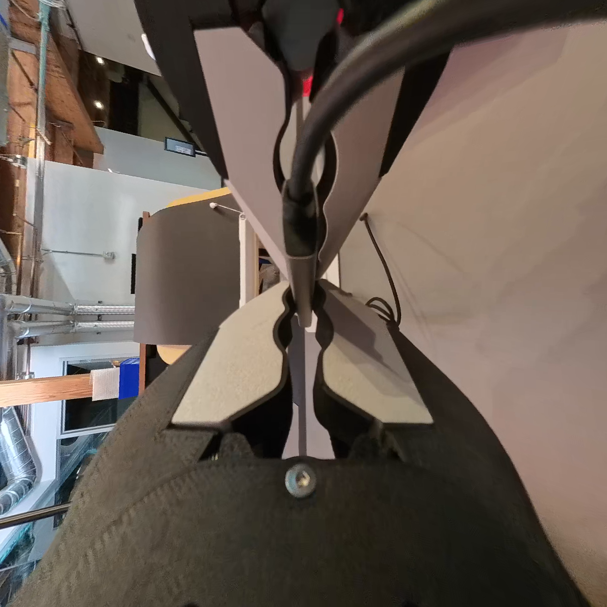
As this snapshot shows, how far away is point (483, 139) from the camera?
0.251 meters

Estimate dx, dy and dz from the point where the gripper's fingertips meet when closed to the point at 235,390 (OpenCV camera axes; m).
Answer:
(-0.019, 0.035, -0.072)

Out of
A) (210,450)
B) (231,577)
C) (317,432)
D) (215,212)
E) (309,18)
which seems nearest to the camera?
(231,577)

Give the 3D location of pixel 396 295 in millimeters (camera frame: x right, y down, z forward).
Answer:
(127, -11, 349)

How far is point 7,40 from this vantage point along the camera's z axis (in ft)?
8.444

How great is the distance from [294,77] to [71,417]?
4.844 meters

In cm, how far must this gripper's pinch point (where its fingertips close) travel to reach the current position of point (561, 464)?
24.7

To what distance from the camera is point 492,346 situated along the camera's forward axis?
0.796ft

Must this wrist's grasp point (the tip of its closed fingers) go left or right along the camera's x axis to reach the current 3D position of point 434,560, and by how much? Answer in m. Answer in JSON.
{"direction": "right", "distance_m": 0.020}

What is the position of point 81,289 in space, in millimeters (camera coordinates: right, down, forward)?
(-3353, -217, 3850)

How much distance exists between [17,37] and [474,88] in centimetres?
656.3

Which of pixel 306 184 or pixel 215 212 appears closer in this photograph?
pixel 306 184

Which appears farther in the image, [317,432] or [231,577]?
[317,432]

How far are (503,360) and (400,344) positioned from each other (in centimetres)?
21.6

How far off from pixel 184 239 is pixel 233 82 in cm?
49.2

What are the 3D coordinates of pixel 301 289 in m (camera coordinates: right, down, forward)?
(-0.001, -0.005, 0.096)

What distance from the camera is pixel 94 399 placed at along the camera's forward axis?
1454 millimetres

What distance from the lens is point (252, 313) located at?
0.330 ft

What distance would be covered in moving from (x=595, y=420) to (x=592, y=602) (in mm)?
129

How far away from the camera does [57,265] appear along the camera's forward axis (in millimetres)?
3750

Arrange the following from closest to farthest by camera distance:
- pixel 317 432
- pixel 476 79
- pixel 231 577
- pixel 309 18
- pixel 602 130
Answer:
1. pixel 231 577
2. pixel 309 18
3. pixel 602 130
4. pixel 476 79
5. pixel 317 432

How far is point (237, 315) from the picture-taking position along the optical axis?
100 millimetres

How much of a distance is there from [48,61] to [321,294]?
6907 mm

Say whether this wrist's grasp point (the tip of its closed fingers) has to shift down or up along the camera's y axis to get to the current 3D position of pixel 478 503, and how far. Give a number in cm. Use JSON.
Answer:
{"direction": "down", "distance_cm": 4.9}

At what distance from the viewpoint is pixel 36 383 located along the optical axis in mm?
2142

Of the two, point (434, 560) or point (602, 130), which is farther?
point (602, 130)

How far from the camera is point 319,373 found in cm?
7.6
